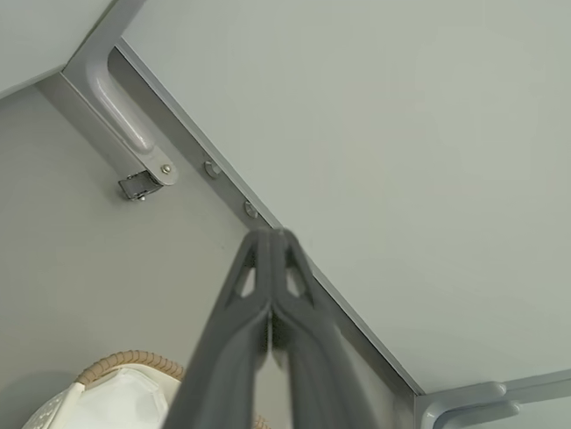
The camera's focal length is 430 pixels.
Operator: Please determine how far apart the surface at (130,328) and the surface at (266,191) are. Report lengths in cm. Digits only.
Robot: 31.2
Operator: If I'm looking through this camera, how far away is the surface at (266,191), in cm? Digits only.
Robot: 72.2
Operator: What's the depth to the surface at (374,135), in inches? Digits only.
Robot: 24.4
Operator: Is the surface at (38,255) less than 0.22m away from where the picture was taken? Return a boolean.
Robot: false
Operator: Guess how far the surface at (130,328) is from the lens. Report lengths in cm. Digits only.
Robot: 53.9
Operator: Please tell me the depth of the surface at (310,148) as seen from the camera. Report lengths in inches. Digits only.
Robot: 25.8
